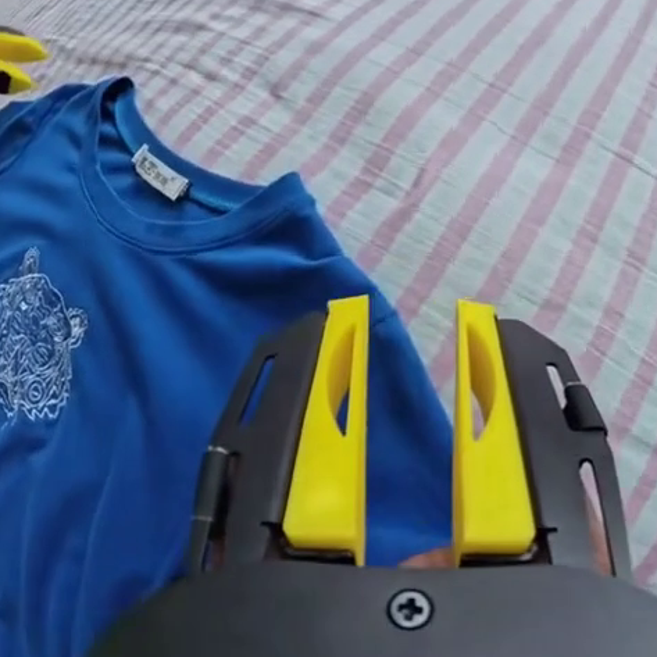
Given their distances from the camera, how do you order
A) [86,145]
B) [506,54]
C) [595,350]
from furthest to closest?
1. [86,145]
2. [506,54]
3. [595,350]

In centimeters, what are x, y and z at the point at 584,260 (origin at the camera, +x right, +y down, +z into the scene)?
(17.9, -4.8, 23.1)

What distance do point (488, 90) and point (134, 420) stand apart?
39.2 centimetres

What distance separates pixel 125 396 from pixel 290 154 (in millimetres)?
231

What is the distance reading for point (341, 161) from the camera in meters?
0.285

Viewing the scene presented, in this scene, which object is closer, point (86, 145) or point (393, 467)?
point (393, 467)

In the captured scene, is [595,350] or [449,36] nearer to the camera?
[595,350]

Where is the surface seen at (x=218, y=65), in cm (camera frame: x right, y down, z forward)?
(-12.3, -25.8, 33.7)

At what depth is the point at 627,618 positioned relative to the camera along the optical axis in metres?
0.036

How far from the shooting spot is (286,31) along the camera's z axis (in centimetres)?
32.8

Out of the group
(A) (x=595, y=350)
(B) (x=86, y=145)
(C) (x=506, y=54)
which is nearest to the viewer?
(A) (x=595, y=350)

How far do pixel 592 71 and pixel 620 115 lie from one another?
0.184 feet

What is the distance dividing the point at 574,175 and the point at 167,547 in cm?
42.6

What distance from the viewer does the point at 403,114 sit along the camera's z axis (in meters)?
0.282

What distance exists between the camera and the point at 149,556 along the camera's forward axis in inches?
10.64

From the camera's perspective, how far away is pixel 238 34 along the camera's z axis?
0.343m

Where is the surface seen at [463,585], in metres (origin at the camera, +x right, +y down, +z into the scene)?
(0.017, 0.037, 0.047)

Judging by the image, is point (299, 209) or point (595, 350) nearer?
point (595, 350)

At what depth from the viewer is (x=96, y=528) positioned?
0.282 m

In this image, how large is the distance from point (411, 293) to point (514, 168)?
0.127 m

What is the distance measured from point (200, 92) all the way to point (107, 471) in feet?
1.135

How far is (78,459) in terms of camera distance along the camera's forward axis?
0.295m

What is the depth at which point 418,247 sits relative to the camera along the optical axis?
0.260m
